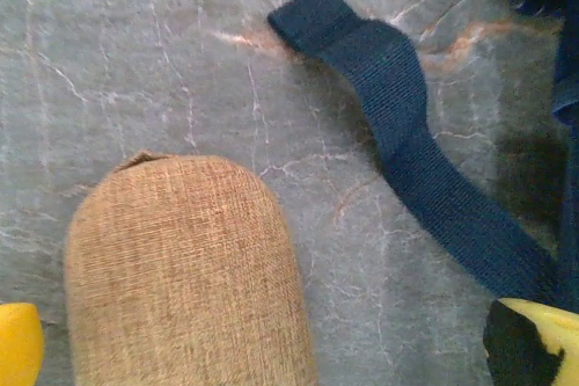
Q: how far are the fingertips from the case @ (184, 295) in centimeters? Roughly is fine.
2 centimetres

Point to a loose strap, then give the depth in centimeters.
(410, 167), 16 centimetres

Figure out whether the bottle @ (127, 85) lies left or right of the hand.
I can't answer that: there isn't a bottle in the photo.

